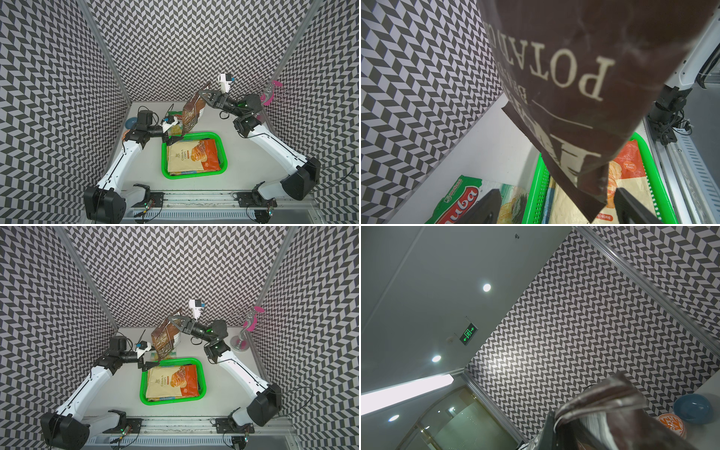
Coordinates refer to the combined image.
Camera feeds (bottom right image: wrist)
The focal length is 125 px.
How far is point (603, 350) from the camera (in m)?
0.630
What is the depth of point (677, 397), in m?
0.580
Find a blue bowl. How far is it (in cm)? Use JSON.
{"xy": [693, 407], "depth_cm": 48.6}
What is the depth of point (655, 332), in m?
0.592
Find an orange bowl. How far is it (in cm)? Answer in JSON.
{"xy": [672, 423], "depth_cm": 48.4}
